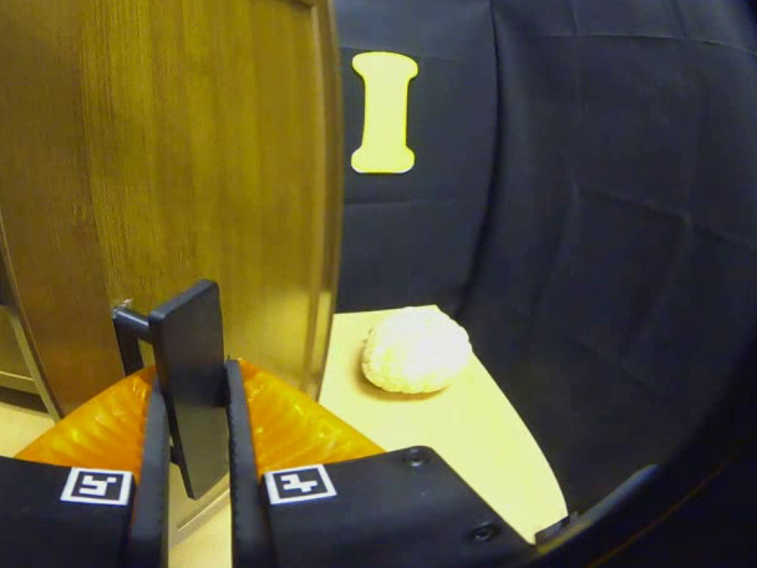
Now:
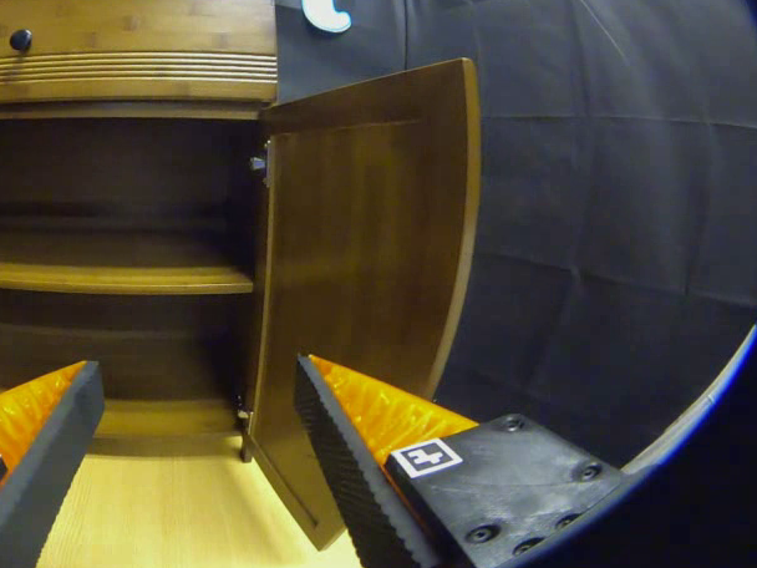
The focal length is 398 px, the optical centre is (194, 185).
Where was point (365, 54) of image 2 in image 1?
out of view
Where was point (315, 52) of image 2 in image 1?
out of view
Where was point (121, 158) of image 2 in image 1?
hidden
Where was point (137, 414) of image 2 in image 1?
hidden
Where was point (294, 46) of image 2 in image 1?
out of view
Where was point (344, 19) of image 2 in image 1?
out of view
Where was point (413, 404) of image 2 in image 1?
on the gripper
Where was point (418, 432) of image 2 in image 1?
on the gripper
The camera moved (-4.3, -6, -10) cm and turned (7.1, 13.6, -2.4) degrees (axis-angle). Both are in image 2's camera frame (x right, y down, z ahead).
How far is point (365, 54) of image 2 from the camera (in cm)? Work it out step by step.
In image 1: out of view, so can't triangulate
Estimated depth ≈ 104.6 cm
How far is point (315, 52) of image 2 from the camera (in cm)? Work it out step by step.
In image 1: out of view, so can't triangulate
Estimated depth ≈ 101.7 cm
